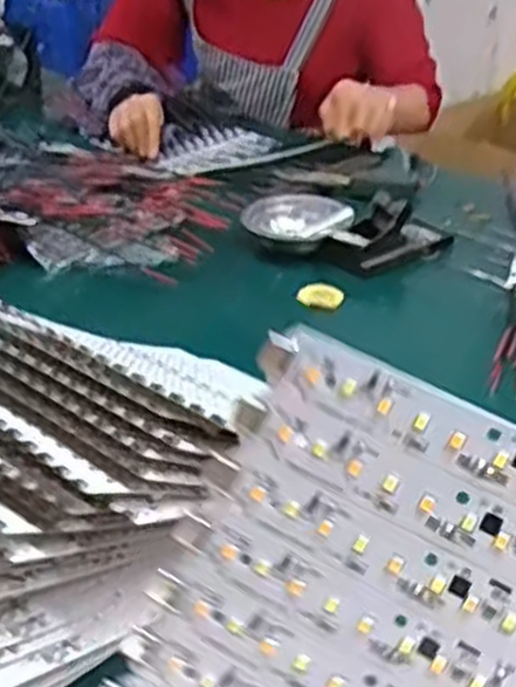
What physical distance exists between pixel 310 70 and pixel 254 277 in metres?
0.609

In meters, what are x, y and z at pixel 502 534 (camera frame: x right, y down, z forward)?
(0.059, 0.046, 0.227)

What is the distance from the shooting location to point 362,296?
1.127m

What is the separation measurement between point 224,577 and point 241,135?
140.1 centimetres

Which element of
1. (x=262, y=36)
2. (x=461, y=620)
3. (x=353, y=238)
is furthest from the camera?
(x=262, y=36)

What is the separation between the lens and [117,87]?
1594mm

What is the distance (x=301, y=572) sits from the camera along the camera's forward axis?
0.785ft

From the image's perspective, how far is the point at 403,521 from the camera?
23.5 cm

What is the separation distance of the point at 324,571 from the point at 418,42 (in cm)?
149.3

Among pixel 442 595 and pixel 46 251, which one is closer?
pixel 442 595

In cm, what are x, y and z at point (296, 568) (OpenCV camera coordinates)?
(1.0, 5.8, 24.0)

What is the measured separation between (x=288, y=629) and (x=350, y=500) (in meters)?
0.037

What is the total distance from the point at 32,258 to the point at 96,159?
0.215 metres

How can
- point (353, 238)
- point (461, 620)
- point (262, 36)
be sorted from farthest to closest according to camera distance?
point (262, 36) > point (353, 238) > point (461, 620)

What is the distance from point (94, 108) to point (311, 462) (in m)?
1.426

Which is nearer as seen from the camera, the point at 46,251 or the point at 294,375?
the point at 294,375

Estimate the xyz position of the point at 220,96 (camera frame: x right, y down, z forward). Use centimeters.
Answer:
(-6.5, -41.6, 165.7)

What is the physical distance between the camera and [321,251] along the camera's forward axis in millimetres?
1146

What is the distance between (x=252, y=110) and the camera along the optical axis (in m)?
1.666

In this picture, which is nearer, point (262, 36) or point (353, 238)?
point (353, 238)

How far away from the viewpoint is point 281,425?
0.245m

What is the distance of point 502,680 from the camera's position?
0.729 feet

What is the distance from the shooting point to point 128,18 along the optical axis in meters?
1.623
